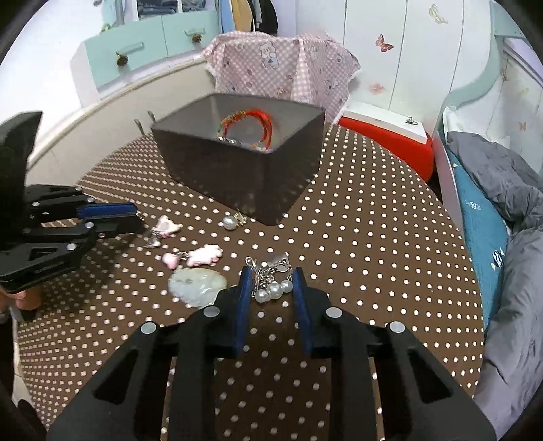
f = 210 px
<question>Checking: how far is pixel [122, 258] from my camera right now?</question>
<answer>0.151 meters</answer>
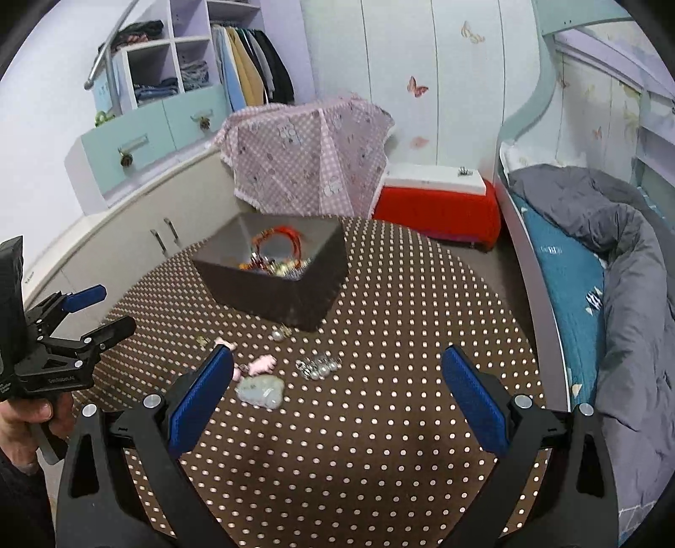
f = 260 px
<question>Checking: how far is pixel [271, 291] from my camera right now?</question>
<answer>0.219 meters</answer>
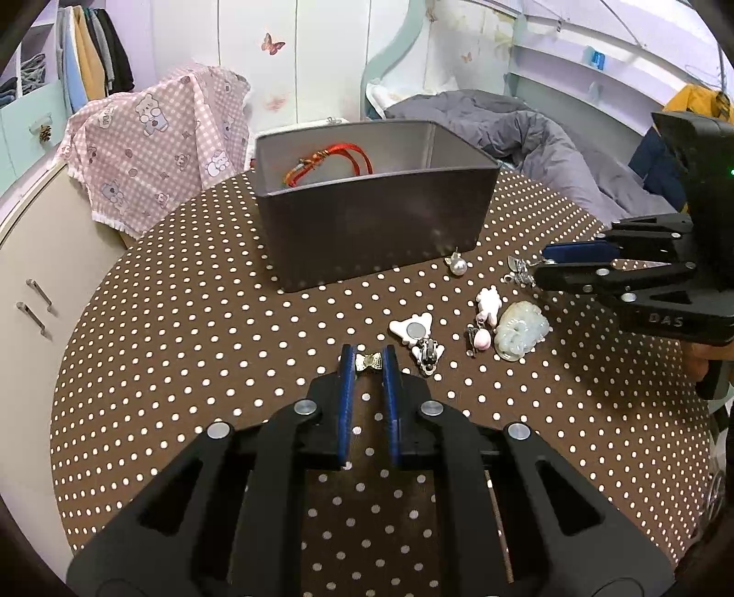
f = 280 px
<question>Checking: how far is the pink checked cloth at [152, 137] from my camera right now?</question>
<answer>0.552 meters</answer>
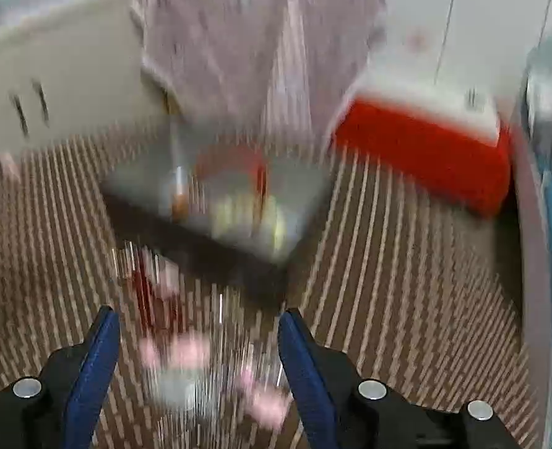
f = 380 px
<question>Checking: how far is pixel [384, 373] from my camera right now?</question>
<answer>0.230 meters</answer>
